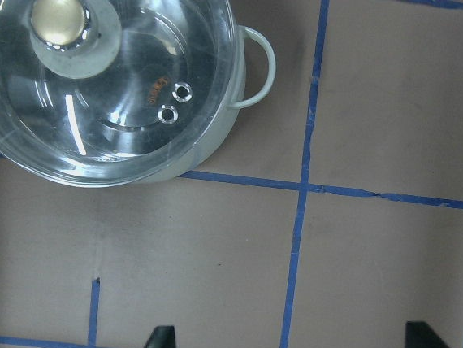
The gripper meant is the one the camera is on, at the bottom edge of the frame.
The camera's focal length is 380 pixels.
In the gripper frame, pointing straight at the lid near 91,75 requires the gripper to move up.
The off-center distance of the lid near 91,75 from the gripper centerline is 14.2 centimeters left.
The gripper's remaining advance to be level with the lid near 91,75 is 14.6 centimeters.
